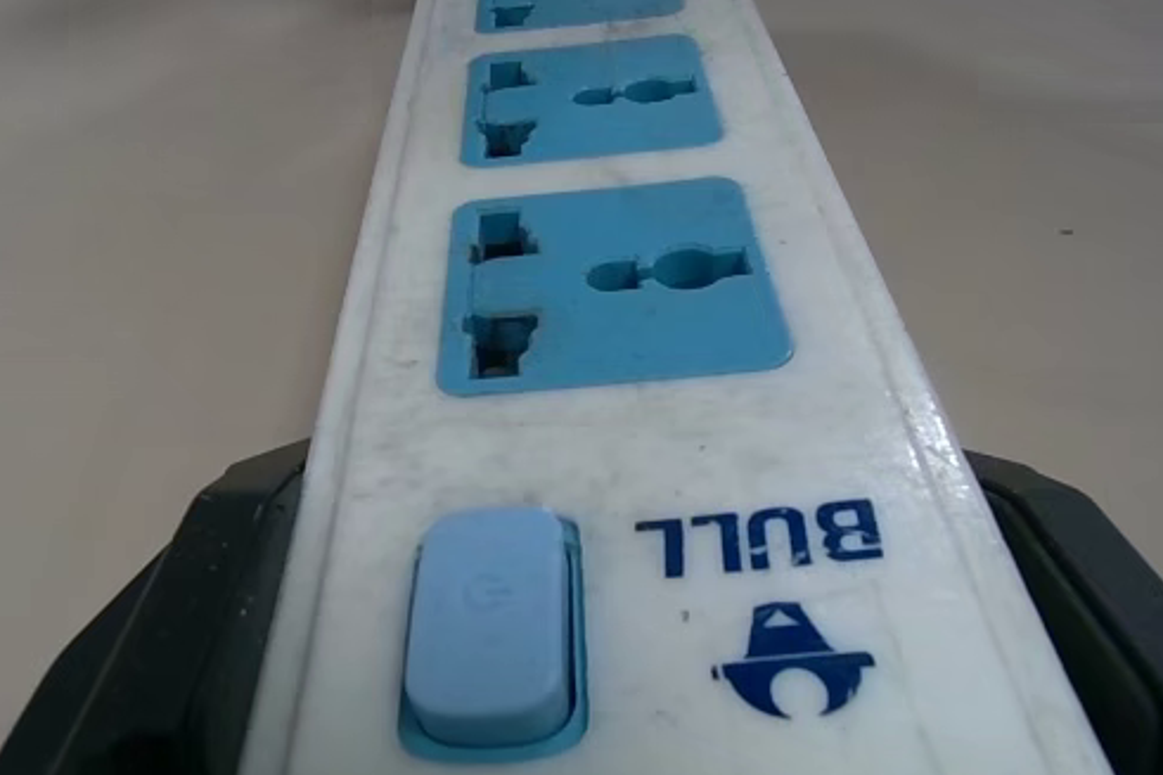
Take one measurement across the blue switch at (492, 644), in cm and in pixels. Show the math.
True span ≈ 1.8 cm
Edge pixels: (492, 508), (492, 759)
Span in pixels = 759 − 508 = 251 px
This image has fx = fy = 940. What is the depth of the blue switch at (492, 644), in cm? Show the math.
Distance = focal length × true span / span in pixels = 940 × 1.8 / 251 = 6.7 cm
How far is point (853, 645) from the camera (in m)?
0.062
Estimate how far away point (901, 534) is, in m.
0.068
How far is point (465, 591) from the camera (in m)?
0.065
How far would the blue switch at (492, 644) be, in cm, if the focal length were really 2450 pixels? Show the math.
Distance = focal length × true span / span in pixels = 2450 × 1.8 / 251 = 17.6 cm
